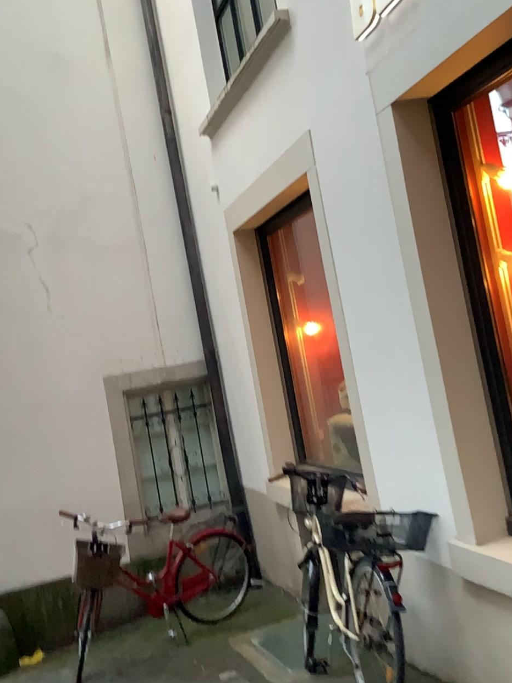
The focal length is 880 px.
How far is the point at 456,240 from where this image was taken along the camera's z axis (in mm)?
3807

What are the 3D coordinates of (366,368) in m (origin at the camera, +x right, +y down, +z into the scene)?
(0.57, 0.13, 4.55)

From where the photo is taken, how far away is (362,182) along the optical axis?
4.20m

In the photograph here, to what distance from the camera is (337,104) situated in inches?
170

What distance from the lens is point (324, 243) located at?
15.9ft

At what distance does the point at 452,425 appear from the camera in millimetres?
3740

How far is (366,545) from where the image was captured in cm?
398

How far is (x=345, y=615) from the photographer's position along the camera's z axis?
454cm

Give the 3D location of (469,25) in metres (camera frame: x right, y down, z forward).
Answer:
(0.76, -1.12, 3.06)

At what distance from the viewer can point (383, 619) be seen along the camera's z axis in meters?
4.18

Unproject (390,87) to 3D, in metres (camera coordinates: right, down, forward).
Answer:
(0.57, -1.07, 3.66)

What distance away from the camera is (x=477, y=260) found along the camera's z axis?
3769 mm
